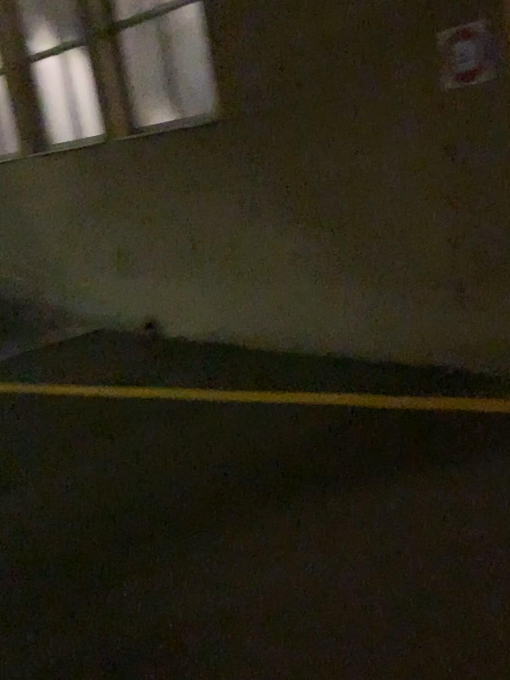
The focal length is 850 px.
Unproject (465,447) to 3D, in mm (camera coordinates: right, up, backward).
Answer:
(982, -500, -3957)

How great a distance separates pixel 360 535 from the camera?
3.30 m

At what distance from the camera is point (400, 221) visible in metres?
4.77

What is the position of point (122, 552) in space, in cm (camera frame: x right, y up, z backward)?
(-54, -87, -356)

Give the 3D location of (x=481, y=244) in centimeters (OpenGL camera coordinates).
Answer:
(120, 50, -447)

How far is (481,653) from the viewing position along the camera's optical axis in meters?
2.45

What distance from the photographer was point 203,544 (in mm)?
3494

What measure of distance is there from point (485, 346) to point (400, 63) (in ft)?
5.22

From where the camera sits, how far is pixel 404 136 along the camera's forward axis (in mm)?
4601

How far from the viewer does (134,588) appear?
3.23 meters

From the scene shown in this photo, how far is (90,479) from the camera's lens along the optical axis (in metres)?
4.48

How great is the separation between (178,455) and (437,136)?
2.18m

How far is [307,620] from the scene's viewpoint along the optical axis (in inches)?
110

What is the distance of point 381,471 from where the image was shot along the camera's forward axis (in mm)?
3871

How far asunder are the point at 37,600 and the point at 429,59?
3.17 meters
